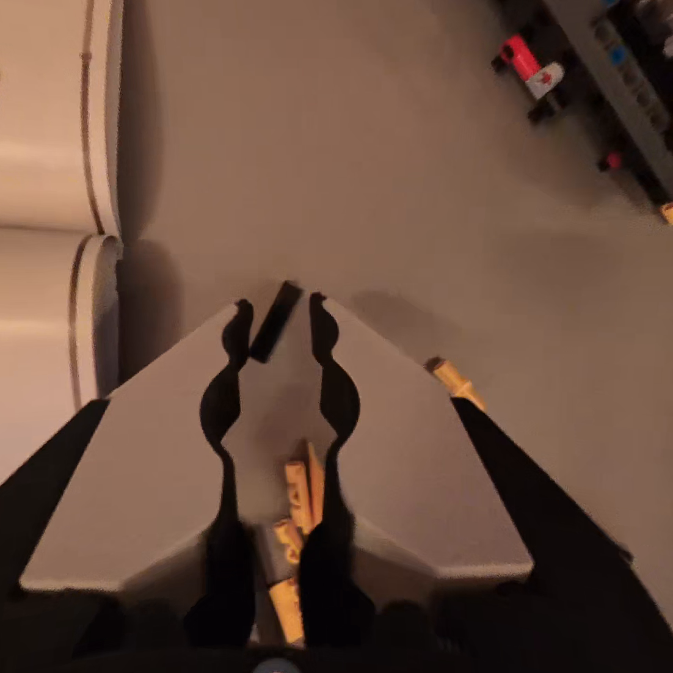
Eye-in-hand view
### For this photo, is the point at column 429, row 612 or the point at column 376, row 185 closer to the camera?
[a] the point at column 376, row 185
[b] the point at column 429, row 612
b

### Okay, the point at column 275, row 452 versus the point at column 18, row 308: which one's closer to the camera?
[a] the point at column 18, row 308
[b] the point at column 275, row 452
a

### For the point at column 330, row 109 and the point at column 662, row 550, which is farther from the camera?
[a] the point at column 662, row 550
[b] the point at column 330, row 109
a

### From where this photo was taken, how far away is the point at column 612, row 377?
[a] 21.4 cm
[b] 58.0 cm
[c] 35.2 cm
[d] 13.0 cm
a

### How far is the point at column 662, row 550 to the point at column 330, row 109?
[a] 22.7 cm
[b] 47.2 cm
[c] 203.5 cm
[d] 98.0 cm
a

